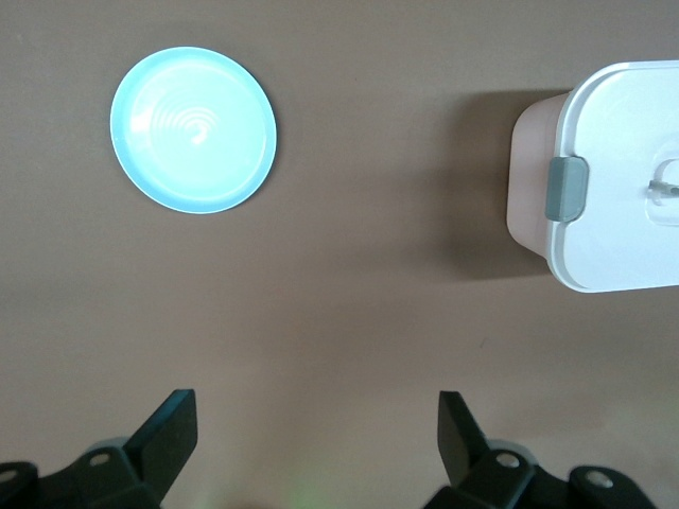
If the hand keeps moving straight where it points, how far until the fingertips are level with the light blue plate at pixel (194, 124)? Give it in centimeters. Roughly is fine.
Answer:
Looks like 34cm.
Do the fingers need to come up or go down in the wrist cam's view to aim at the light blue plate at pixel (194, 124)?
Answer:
Move the hand up.
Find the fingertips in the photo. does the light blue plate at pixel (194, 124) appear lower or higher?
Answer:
The light blue plate at pixel (194, 124) is higher in the photo.
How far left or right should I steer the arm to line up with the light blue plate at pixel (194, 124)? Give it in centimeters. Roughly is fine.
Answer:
For the light blue plate at pixel (194, 124): 17cm to the left.
